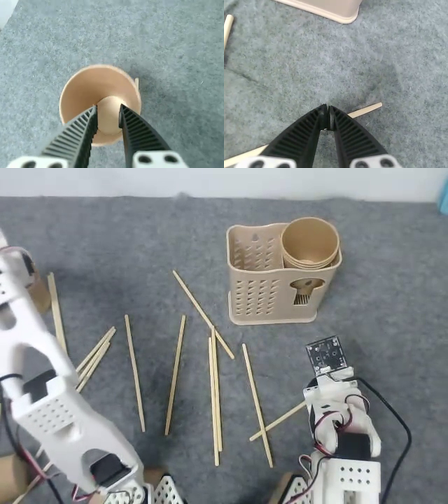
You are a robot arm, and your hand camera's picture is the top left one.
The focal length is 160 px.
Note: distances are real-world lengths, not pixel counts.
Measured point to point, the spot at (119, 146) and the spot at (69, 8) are 26.1 centimeters apart.
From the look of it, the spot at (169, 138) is 20.3 centimeters from the camera.
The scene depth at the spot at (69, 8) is 30.4 centimeters.
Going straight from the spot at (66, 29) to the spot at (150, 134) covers 26.3 centimeters.
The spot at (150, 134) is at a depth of 9.4 centimeters.
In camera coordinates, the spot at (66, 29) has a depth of 29.7 centimeters.
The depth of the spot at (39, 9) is 31.9 centimeters.
